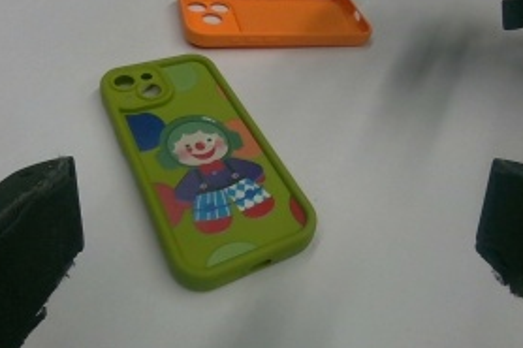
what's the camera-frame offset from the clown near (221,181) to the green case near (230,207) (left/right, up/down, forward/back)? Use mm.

Right: 5 mm / down: 12 mm / back: 10 mm

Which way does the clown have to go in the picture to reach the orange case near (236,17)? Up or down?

Up

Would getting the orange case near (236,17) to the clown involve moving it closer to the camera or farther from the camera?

Closer

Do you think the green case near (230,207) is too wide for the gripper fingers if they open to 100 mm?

No

